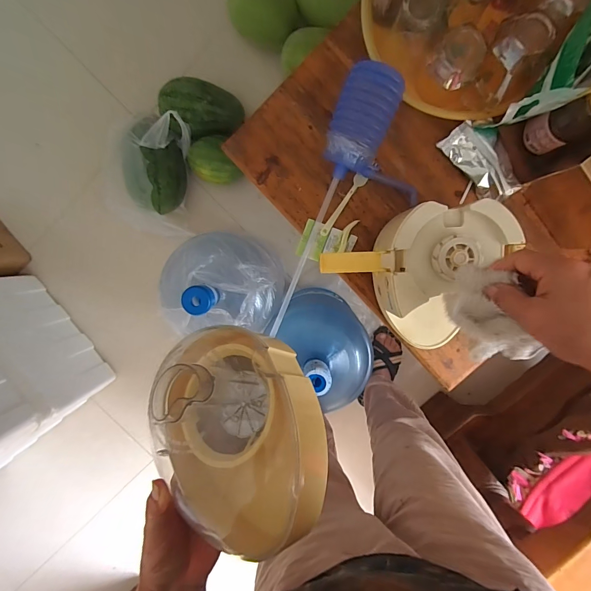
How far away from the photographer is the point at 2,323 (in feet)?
2.968

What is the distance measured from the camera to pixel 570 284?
27.7 centimetres

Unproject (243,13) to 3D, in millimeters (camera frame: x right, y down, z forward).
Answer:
(-140, -755, 912)

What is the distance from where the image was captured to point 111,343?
46.21 inches

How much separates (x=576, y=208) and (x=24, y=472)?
171.5 cm

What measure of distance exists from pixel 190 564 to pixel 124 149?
0.910 meters

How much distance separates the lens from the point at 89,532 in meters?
1.242

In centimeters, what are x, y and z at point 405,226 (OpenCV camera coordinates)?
(13.6, -8.6, 42.2)

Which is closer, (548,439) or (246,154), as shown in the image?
(246,154)

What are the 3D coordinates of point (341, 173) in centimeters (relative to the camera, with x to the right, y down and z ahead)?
(7.0, -18.7, 52.4)

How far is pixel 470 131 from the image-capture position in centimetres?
51.4

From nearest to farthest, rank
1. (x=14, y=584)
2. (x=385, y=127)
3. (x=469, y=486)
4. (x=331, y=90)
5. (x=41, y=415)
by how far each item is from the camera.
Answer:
(x=385, y=127), (x=331, y=90), (x=469, y=486), (x=41, y=415), (x=14, y=584)

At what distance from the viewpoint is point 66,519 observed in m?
1.239

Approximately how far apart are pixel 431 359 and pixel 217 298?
427 millimetres

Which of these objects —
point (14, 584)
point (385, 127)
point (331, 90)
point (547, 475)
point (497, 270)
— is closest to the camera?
point (497, 270)

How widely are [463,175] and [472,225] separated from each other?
0.550 ft

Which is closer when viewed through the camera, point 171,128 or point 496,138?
point 496,138

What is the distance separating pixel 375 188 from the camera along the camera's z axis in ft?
1.830

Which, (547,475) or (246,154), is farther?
(547,475)

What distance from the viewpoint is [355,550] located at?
18.24 inches

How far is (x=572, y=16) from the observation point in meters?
0.432

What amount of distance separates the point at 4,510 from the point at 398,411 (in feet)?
4.805

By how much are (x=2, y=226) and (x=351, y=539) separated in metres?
1.345
